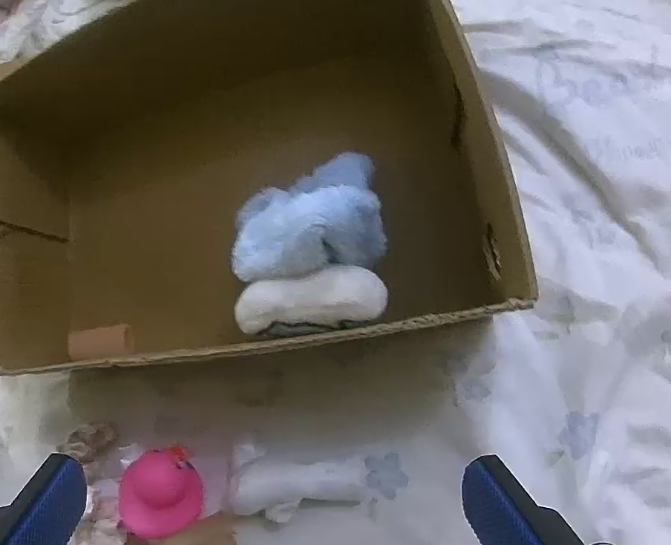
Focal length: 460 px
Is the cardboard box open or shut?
The cardboard box is open.
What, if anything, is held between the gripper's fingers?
Nothing
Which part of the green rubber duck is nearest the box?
The rubber duck isn't green; it's pink.
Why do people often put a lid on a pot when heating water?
A lid keeps heat in, so the water boils sooner.
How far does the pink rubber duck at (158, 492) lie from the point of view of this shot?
186 mm
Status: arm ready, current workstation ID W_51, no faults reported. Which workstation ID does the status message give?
W_51
